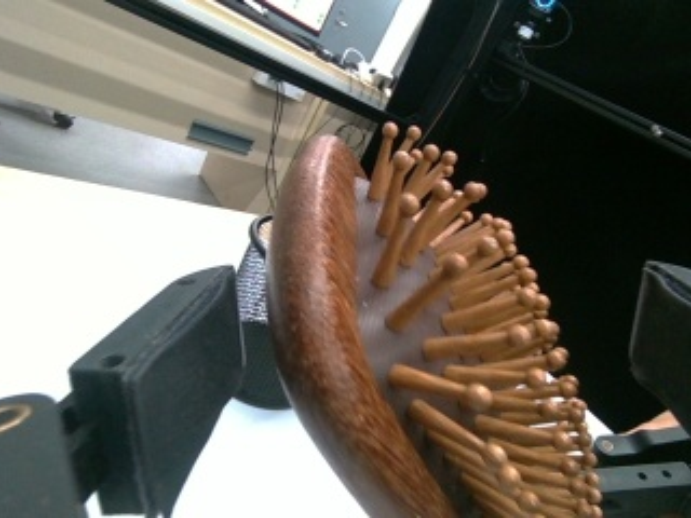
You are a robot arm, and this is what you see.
Query: The spot at (510,134) or the spot at (165,180): which one is nearer the camera?
[a] the spot at (165,180) [b] the spot at (510,134)
Result: b
Query: Identify the one closer to the camera: the spot at (83,104) or the spot at (124,169).
[a] the spot at (124,169) [b] the spot at (83,104)
Result: b
Query: What is the direct line distance between the spot at (83,104) and the spot at (599,346)?
[a] 1.54 meters [b] 0.99 meters [c] 0.64 meters
Result: a
Query: Which has the lower depth value, the spot at (517,121) or the spot at (599,346)?
[a] the spot at (599,346) [b] the spot at (517,121)
Result: a
Query: How far does the spot at (44,85) lie from the point of view of this shot?
[a] 2.21 meters [b] 1.26 meters
Result: b
Query: Compute the norm of the vector from the spot at (510,134) to the spot at (44,85).
[a] 1.31 meters [b] 2.62 meters
Result: a
